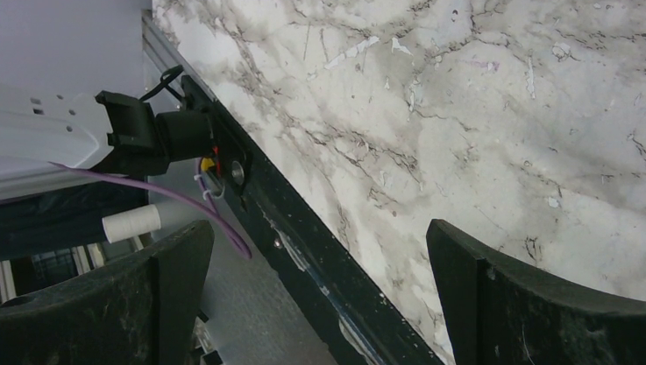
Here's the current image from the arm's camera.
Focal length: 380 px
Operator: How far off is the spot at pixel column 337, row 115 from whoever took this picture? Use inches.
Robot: 12.1 in.
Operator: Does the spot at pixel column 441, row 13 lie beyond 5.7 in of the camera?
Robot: Yes.
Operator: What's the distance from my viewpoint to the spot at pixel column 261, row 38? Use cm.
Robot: 36.9 cm.
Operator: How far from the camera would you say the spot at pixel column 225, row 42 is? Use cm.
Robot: 43.0 cm.
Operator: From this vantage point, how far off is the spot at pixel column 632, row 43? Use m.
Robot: 0.149 m.
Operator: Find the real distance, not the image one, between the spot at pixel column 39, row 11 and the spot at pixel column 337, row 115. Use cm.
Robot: 53.3 cm.
